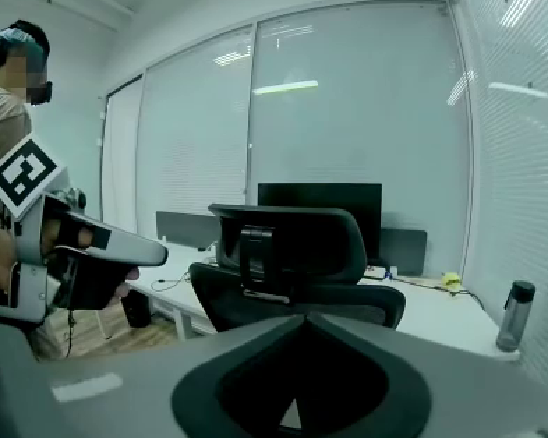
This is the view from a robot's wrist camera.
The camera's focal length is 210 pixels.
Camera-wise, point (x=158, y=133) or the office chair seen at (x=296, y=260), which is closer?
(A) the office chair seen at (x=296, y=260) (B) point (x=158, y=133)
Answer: (A)
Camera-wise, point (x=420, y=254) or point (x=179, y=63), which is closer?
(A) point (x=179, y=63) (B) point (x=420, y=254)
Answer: (B)
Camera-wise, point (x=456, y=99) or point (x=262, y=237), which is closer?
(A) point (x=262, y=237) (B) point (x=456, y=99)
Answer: (A)
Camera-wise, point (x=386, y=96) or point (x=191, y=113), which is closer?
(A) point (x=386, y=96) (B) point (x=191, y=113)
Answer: (A)
